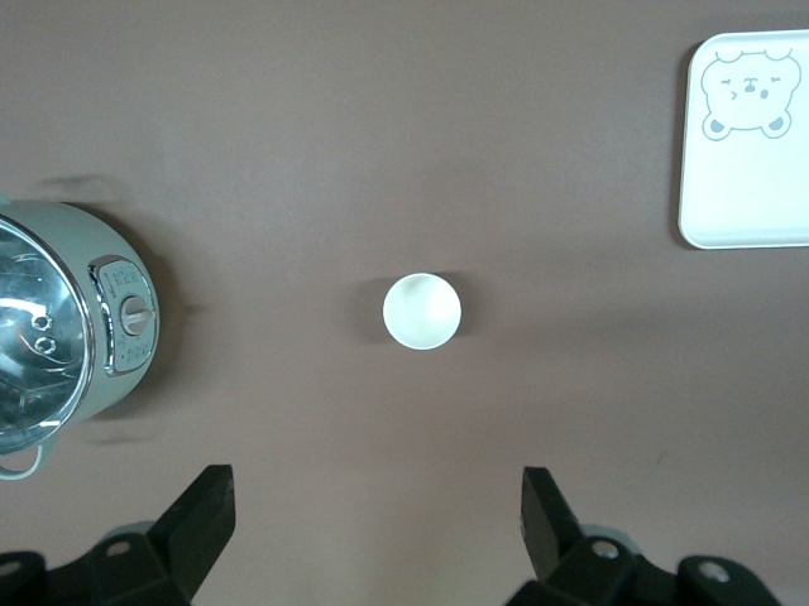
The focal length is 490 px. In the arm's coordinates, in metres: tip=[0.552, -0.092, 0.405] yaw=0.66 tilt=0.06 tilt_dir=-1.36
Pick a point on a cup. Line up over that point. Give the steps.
Cup: at (422, 306)
Spot straight below the gripper: (408, 318)
Gap right in the picture ≈ 0.014 m
Gap up in the picture ≈ 0.010 m
Picture right, in the arm's axes = (cos(yaw), sin(yaw)) = (cos(0.66), sin(0.66)) = (0.790, 0.613)
Picture up, in the arm's axes = (-sin(yaw), cos(yaw)) = (-0.613, 0.790)
Move = gap right · picture right + gap up · picture up = 0.014 · (0.790, 0.613) + 0.010 · (-0.613, 0.790) = (0.005, 0.016) m
Goal = tip + move = (0.552, -0.092) + (0.005, 0.016) = (0.557, -0.076) m
Distance to move = √(0.005² + 0.016²) = 0.017 m
Already lined up (within 0.02 m)? 0.017 < 0.02, so yes
